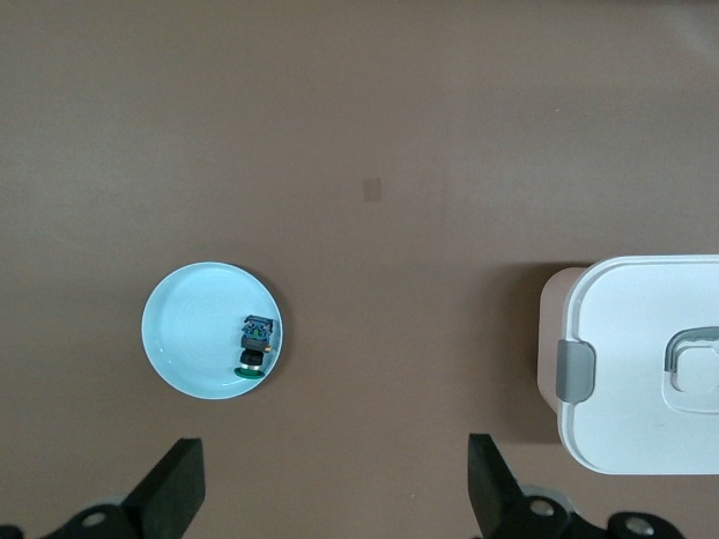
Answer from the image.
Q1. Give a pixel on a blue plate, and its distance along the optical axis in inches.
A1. 184,339, 23.8 inches

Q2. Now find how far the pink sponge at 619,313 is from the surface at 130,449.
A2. I don't see the pink sponge anywhere in the frame.

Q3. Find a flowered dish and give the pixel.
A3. I can't tell, because I don't see any flowered dish.

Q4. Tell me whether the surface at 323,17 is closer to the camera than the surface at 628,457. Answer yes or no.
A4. No.

